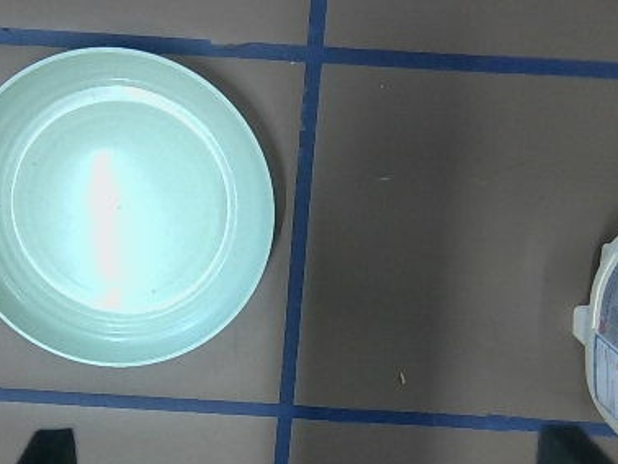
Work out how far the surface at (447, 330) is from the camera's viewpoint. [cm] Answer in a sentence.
The distance from the camera to the surface at (447, 330) is 51.0 cm.
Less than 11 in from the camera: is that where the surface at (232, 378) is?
No.
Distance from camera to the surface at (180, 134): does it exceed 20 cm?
Yes.
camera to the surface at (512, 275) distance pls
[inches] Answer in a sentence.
In this image, the depth of the surface at (512, 275) is roughly 19.9 in.
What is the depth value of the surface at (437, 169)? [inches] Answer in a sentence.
The camera is separated from the surface at (437, 169) by 19.4 in.
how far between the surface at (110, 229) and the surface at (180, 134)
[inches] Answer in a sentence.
Taking depth into account, the surface at (110, 229) and the surface at (180, 134) are 3.0 in apart.
